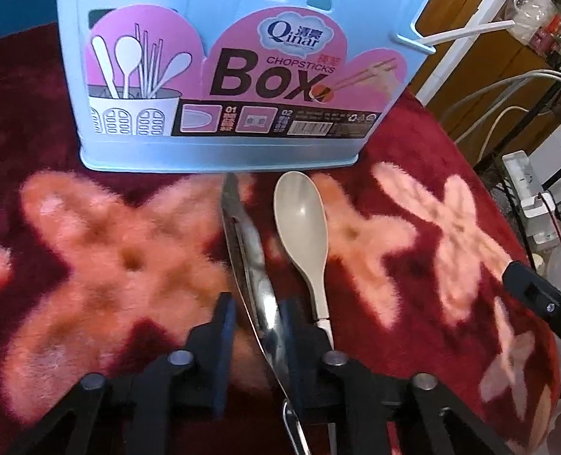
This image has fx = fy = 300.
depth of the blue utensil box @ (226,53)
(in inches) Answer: ~4.0 in
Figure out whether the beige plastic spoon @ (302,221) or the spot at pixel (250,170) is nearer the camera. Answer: The beige plastic spoon @ (302,221)
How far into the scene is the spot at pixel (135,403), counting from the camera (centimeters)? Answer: ~5.8 cm
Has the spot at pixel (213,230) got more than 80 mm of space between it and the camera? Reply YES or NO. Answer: YES
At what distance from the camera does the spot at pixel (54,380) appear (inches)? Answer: ~3.1 in
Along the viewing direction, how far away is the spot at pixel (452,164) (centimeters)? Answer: ~27.7 cm
